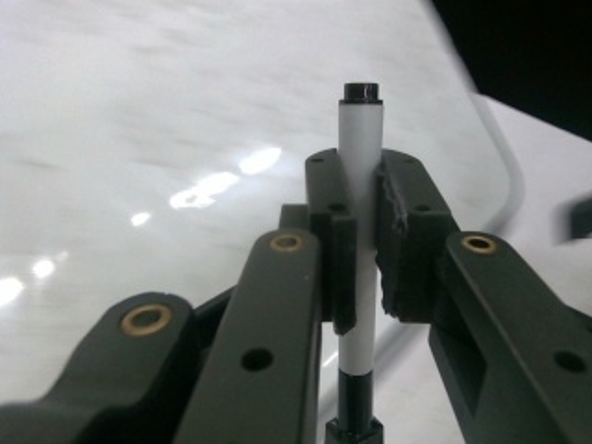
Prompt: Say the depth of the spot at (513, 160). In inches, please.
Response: The estimated depth of the spot at (513, 160) from the camera is 16.5 inches.

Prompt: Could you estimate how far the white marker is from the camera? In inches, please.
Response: The distance from the camera to the white marker comes out to 4.0 inches.

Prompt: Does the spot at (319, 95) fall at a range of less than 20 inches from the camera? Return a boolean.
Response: True

